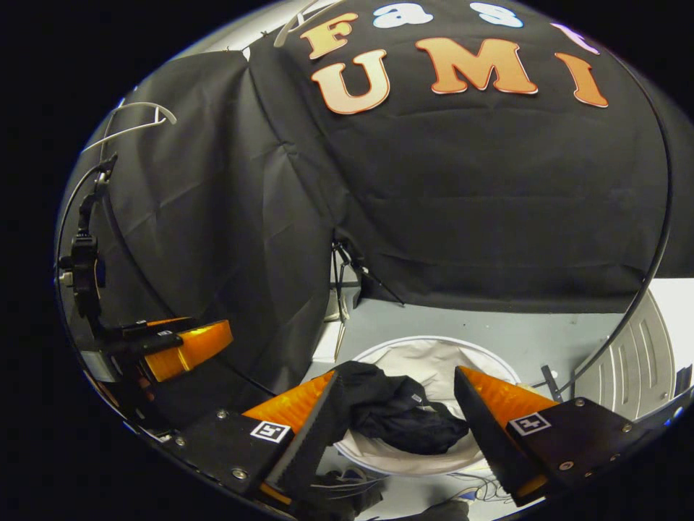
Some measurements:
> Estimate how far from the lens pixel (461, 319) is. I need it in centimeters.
110.1cm
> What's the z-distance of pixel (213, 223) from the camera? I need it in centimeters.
90.9cm
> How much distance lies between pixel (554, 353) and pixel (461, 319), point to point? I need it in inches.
22.0in
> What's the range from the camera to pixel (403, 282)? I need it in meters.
1.219m
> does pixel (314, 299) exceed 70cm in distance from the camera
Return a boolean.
true
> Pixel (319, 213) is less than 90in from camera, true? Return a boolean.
true
